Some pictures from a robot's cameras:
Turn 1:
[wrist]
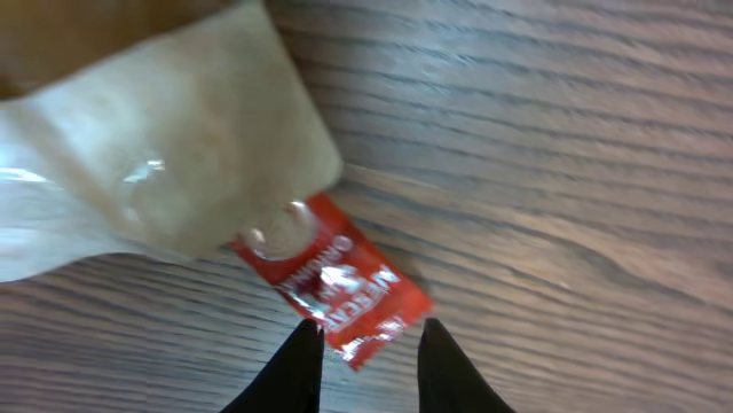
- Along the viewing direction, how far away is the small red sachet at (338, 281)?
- 10.7 cm.
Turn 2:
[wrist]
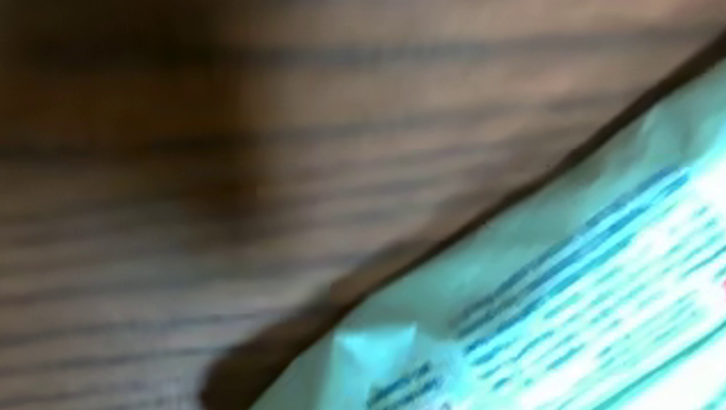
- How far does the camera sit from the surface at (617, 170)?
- 11.2 cm.
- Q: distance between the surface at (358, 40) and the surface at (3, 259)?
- 6.3 cm.
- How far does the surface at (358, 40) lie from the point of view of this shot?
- 11.1 cm.
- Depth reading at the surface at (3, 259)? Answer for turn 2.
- 11.1 cm.
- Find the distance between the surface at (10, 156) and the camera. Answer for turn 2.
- 10.6 cm.
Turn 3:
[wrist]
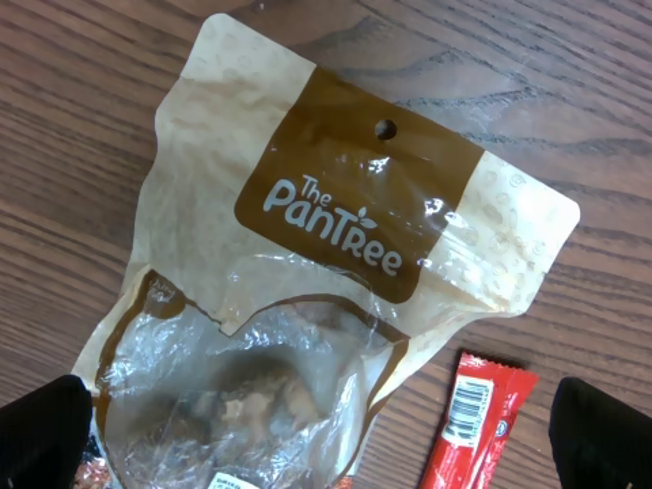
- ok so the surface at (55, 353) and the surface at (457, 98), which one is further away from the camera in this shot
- The surface at (55, 353).
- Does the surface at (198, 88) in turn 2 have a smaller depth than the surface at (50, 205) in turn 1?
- Nope.
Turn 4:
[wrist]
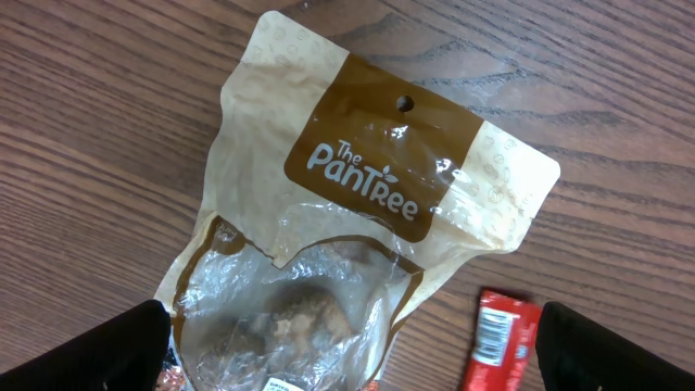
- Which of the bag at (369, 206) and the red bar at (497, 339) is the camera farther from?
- The red bar.
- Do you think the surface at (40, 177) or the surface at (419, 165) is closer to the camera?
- The surface at (419, 165).
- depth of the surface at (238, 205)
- 17.0 cm.
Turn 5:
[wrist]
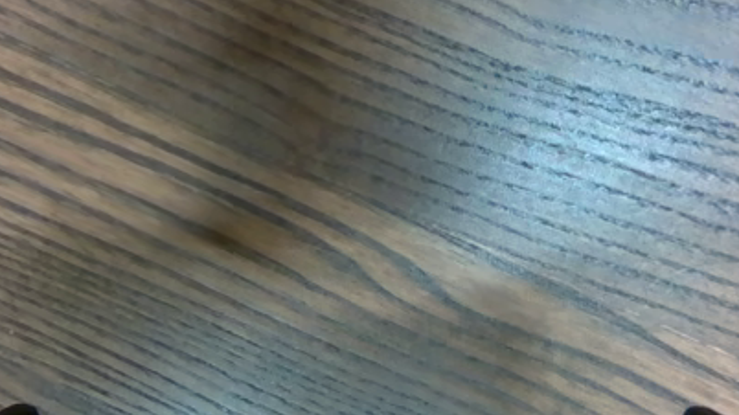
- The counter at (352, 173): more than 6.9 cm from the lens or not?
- Yep.
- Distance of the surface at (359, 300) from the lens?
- 13.9 cm.
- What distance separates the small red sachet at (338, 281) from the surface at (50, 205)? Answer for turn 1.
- 7.0 cm.
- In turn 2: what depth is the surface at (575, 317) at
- 11.0 cm.
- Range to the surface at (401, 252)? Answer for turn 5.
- 13.7 cm.
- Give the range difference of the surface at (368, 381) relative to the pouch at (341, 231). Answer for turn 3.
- 3.6 cm.
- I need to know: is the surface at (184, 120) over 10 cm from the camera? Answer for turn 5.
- Yep.
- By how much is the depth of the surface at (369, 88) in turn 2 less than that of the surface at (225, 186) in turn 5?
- 2.4 cm.
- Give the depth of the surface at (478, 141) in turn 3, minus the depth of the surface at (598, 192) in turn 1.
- 5.5 cm.
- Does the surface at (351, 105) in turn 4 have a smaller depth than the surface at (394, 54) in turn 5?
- Nope.
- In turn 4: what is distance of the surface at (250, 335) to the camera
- 18.1 cm.
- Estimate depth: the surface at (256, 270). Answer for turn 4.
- 18.2 cm.
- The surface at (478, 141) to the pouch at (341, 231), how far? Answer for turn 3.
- 6.5 cm.
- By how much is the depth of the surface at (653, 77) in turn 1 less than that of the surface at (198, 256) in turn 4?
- 8.1 cm.
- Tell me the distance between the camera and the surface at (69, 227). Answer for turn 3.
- 18.4 cm.
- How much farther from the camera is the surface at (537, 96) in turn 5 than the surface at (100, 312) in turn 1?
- 2.4 cm.
